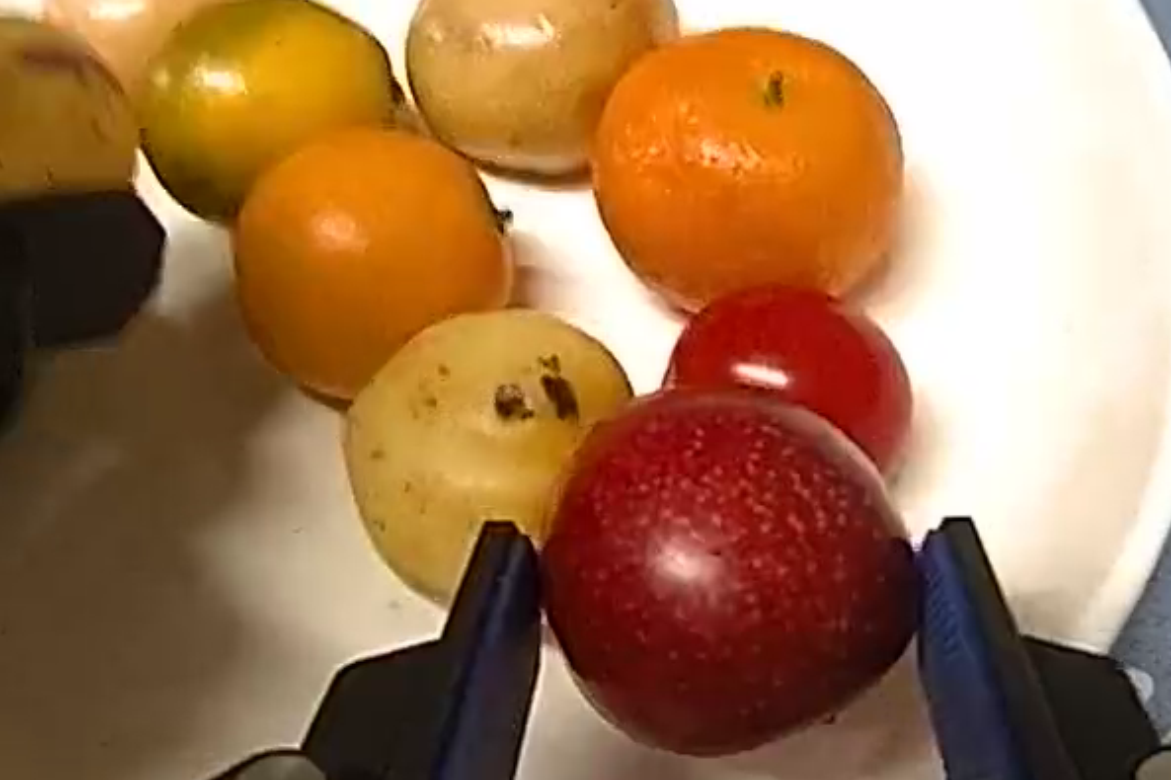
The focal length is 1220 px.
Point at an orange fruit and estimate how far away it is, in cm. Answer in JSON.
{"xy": [745, 147], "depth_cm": 16.2}
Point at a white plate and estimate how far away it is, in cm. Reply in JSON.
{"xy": [76, 619], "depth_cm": 15.5}
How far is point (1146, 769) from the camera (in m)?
0.076
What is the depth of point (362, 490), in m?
0.137
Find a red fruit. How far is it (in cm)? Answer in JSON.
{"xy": [723, 557], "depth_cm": 10.5}
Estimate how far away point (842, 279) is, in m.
0.170
